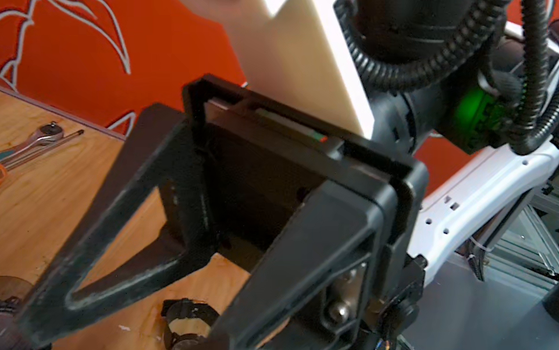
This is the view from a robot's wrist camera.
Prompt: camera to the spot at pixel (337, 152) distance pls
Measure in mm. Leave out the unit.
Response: 125

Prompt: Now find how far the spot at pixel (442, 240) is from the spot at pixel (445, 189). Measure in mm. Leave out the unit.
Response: 47

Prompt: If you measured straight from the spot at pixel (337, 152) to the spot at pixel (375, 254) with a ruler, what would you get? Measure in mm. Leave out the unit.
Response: 33

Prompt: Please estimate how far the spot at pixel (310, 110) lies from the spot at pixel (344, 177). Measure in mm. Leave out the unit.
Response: 28

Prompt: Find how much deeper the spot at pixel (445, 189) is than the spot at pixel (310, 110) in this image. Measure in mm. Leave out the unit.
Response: 203

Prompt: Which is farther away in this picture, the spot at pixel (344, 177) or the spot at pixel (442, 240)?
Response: spot at pixel (442, 240)

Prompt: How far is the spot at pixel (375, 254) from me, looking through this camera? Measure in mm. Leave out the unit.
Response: 119

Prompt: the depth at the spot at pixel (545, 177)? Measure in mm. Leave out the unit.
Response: 342

